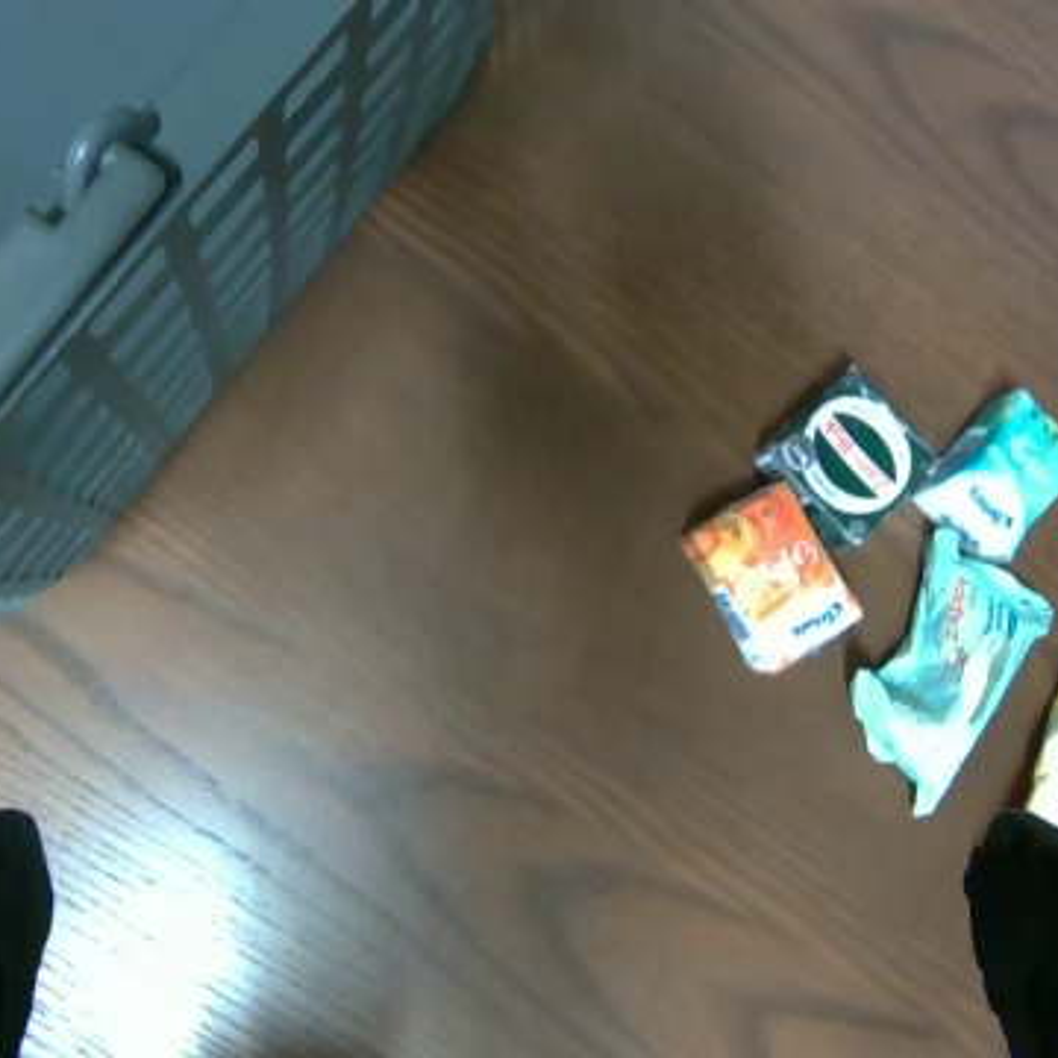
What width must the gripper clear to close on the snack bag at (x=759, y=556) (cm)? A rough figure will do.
5 cm
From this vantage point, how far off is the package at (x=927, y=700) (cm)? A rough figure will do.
44 cm
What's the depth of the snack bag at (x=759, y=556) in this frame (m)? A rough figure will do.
0.43 m
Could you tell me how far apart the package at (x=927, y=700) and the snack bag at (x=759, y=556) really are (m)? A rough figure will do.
0.11 m
